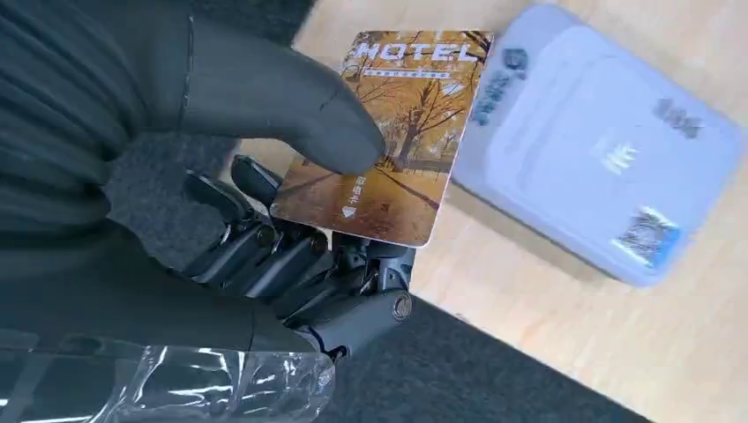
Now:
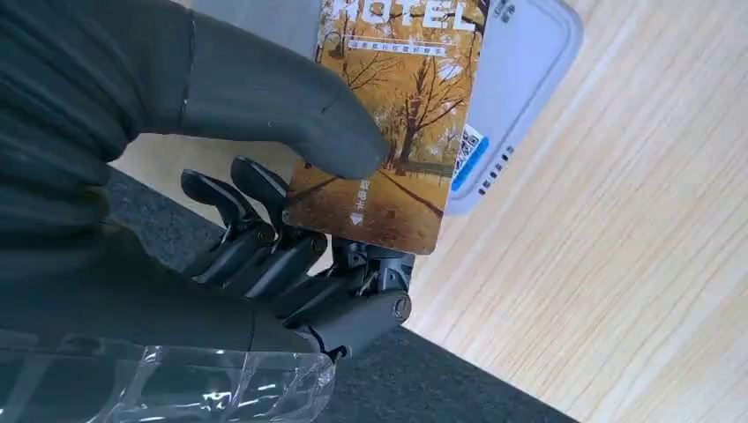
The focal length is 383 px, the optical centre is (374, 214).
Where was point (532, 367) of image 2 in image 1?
[678, 406]
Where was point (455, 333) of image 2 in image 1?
[614, 380]
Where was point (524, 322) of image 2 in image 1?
[670, 367]
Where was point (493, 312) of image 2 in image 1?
[645, 359]
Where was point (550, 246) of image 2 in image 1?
[690, 300]
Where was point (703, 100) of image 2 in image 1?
out of view
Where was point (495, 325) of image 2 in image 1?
[647, 371]
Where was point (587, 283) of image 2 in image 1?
[720, 330]
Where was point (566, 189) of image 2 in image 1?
[701, 252]
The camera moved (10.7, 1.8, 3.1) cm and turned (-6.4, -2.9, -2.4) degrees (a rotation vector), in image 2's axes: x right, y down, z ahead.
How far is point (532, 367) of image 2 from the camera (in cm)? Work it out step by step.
In image 1: (678, 406)
Lens distortion: small
Without the rotation = (678, 406) rotated by (6.4, 2.9, 2.4) degrees = (687, 374)
Parallax in x = 687 − 532 = 155 px
Pixels from centre = 687 − 374 = 313 px
Depth = (focal length × move right − pixels from centre × move ahead) / parallax = (383 × 10.7 − 313 × 3.1) / 155 = (4098.1 − 970.3) / 155 = 3127.8 / 155 = 20.2 cm
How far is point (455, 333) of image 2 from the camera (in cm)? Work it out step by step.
In image 1: (614, 380)
Lens distortion: small
Without the rotation = (614, 380) rotated by (6.4, 2.9, 2.4) degrees = (624, 346)
Parallax in x = 624 − 455 = 169 px
Pixels from centre = 624 − 374 = 250 px
Depth = (focal length × move right − pixels from centre × move ahead) / parallax = (383 × 10.7 − 250 × 3.1) / 169 = (4098.1 − 775) / 169 = 3323.1 / 169 = 19.7 cm
